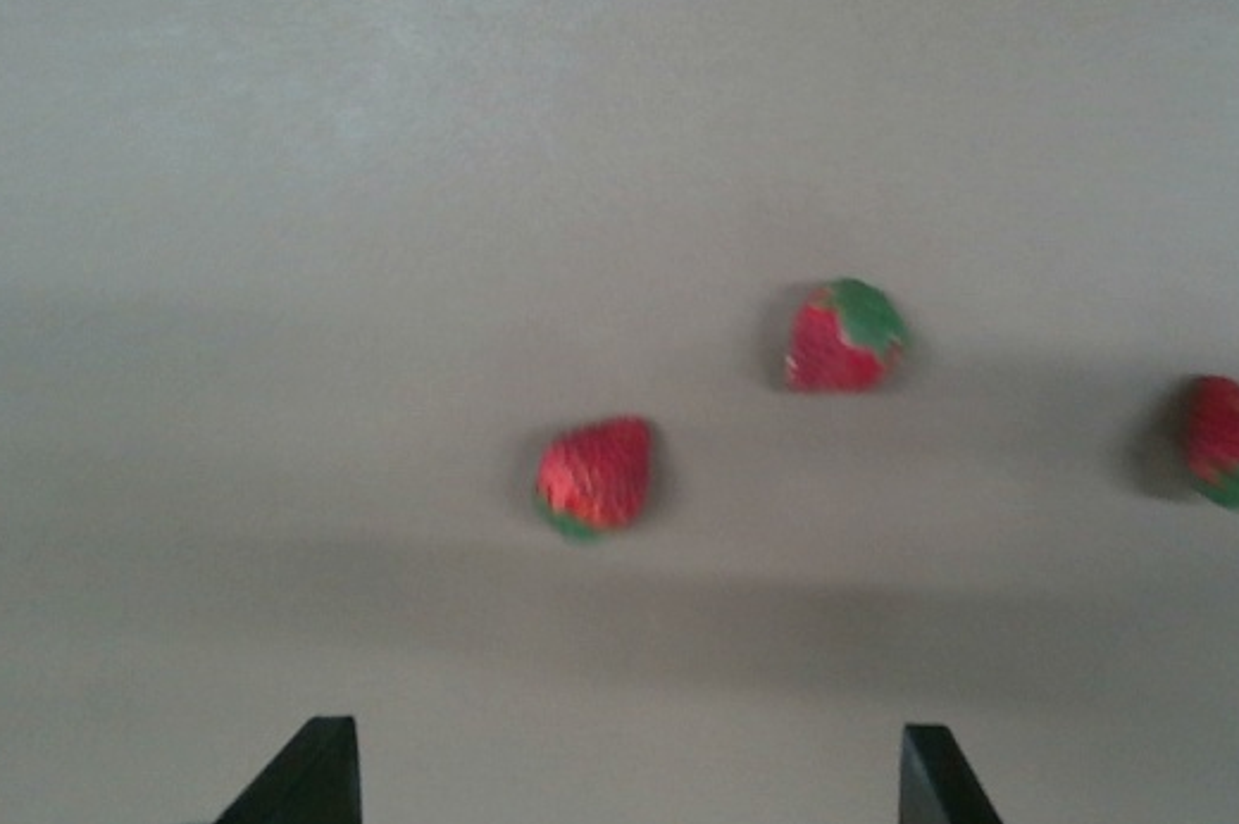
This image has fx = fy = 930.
Prompt: would the strawberry at 594,467 be more than 1.9 inches across
Reply YES or NO.
Response: NO

